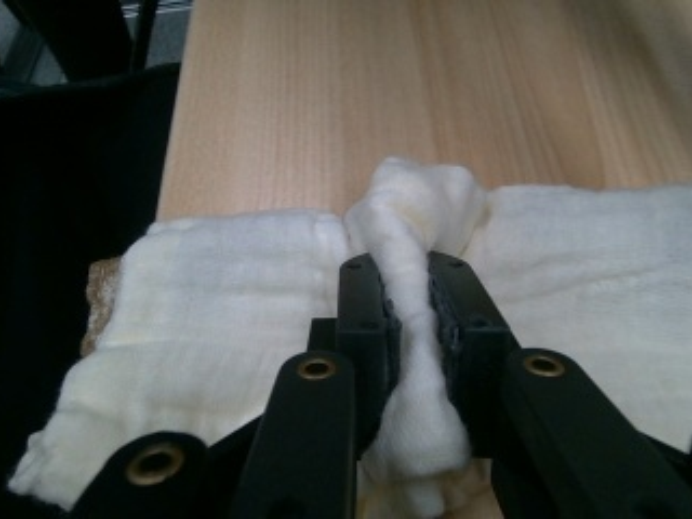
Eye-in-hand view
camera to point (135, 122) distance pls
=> About 23.5 centimeters
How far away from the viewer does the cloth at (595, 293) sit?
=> About 10.5 centimeters
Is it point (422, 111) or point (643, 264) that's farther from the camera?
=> Point (422, 111)
